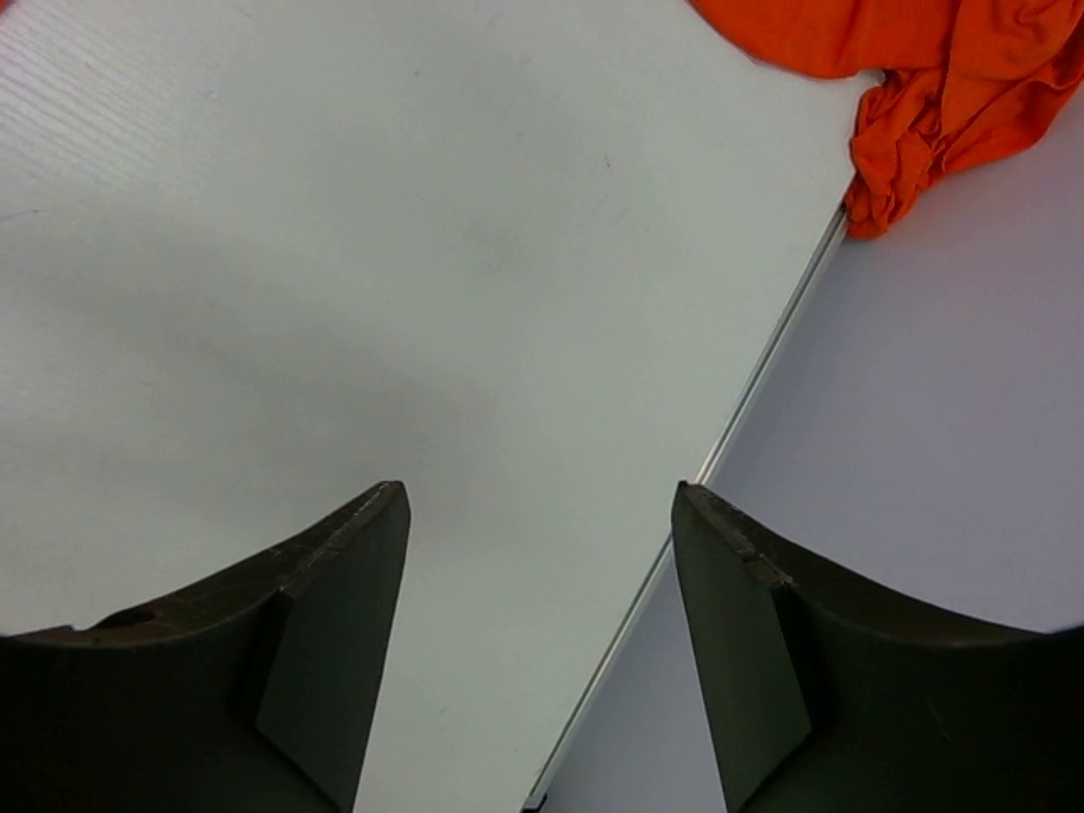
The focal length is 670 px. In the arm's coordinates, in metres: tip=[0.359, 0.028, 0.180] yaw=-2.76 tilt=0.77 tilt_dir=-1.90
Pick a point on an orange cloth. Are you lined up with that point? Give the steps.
Orange cloth: pixel (979, 71)
Spot straight below the gripper: (324, 351)
Error right in the picture ~ 0.401 m
Error up in the picture ~ 0.138 m
Picture right, in the arm's axes = (cos(yaw), sin(yaw)) = (cos(-2.76), sin(-2.76)) = (-0.928, -0.372)
Picture up, in the arm's axes = (-sin(yaw), cos(yaw)) = (0.372, -0.928)
Move = error right * picture right + error up * picture up = 0.401 * (-0.928, -0.372) + 0.138 * (0.372, -0.928) = (-0.321, -0.277) m
Goal = tip + move = (0.359, 0.028) + (-0.321, -0.277) = (0.038, -0.249) m
Distance to move = sqrt((-0.321)**2 + (-0.277)**2) = 0.424 m
Lined up (within 0.02 m)? 0.424 >= 0.02, so no
